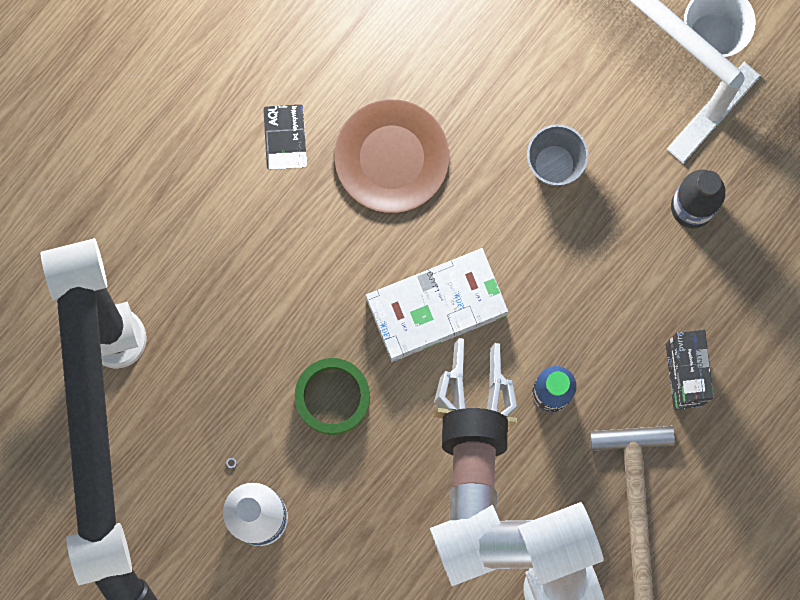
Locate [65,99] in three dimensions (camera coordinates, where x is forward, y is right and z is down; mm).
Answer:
(4221, -453, -272)

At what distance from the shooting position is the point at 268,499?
12.967ft

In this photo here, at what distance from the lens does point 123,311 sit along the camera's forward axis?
159.30 inches

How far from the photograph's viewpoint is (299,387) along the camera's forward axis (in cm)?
413.2

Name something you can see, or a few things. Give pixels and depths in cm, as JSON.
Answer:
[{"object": "box", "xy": [437, 305], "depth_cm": 413.1}]

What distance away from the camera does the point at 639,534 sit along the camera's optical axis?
4134 millimetres

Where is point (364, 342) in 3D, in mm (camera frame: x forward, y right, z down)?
(4186, -48, 57)

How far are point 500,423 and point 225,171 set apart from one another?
0.603m

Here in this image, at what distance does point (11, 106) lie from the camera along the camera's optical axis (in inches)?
166.15

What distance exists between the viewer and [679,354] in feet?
13.176

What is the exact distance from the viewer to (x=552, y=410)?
4134 mm

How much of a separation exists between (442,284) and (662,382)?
0.327 meters

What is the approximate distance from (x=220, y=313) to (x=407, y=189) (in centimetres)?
30.2

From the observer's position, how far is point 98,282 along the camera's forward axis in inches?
146.84

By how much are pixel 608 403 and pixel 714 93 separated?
44.0 centimetres
